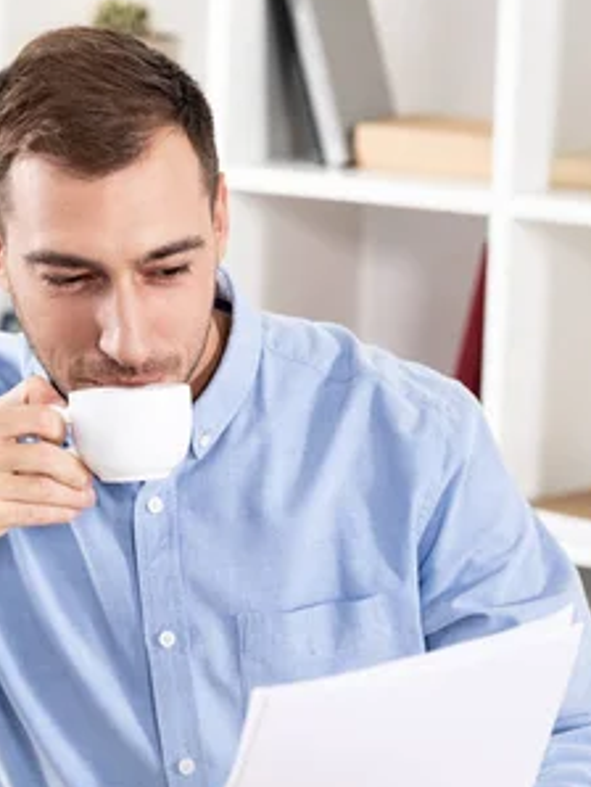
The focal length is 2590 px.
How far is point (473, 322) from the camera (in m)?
3.154
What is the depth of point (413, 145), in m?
3.193
